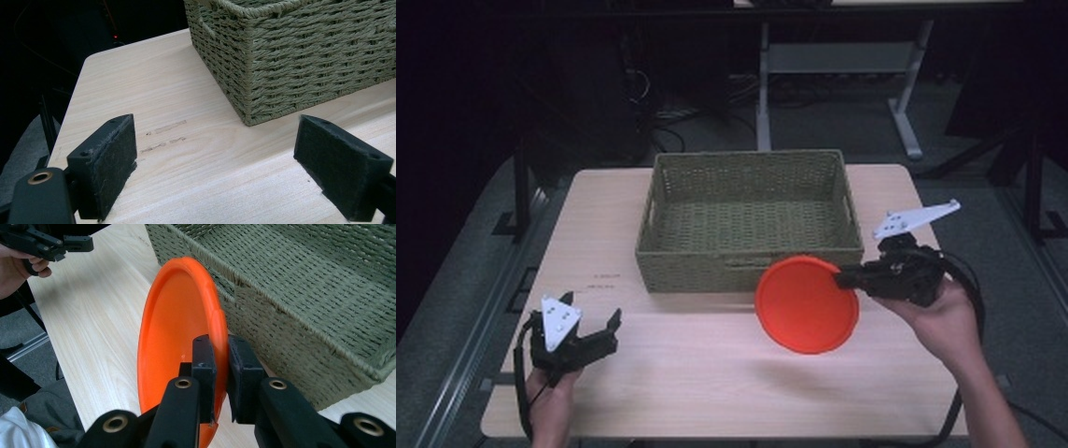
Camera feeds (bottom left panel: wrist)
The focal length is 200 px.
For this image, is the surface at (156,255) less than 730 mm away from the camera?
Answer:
yes
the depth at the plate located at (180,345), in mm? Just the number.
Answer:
200
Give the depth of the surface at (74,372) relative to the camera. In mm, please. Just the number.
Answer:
323
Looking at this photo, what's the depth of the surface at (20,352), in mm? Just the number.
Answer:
1260
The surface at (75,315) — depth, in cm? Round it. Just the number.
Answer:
39
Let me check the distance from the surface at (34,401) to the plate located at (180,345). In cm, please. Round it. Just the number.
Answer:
39
